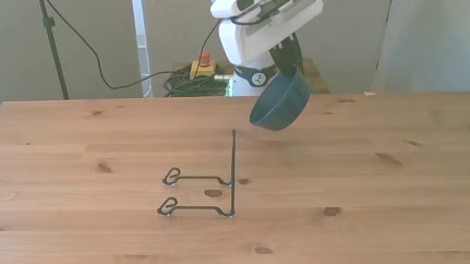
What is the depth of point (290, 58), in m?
0.72
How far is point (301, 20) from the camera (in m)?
0.71
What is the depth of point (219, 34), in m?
0.68
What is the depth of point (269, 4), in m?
0.67
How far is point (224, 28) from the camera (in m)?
0.67
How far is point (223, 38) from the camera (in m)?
0.68
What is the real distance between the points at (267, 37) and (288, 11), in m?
0.06
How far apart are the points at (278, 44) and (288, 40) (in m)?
0.02
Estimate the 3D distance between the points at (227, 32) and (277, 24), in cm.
9.1
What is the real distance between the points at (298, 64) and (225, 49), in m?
0.14
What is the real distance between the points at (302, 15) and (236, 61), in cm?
14.5
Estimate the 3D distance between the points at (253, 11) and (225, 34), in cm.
5.5
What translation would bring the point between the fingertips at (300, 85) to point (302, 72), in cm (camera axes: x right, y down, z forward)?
0.0, -2.1, -1.6
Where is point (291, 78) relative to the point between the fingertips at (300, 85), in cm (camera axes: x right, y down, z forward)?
-1.9, -1.2, -1.6
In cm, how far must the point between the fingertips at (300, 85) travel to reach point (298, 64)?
4.2
